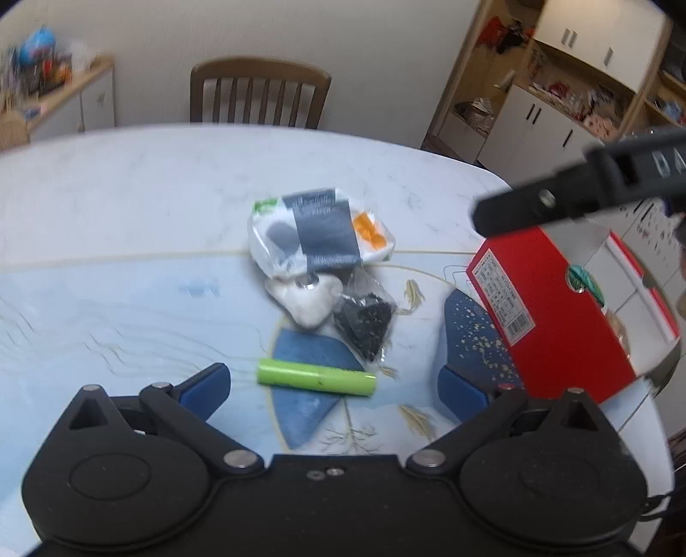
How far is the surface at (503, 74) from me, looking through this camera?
Around 204.4 centimetres.

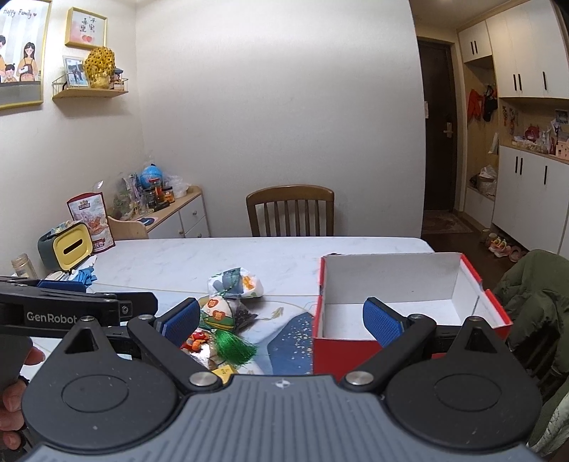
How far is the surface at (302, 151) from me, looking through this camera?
Around 134.9 centimetres.

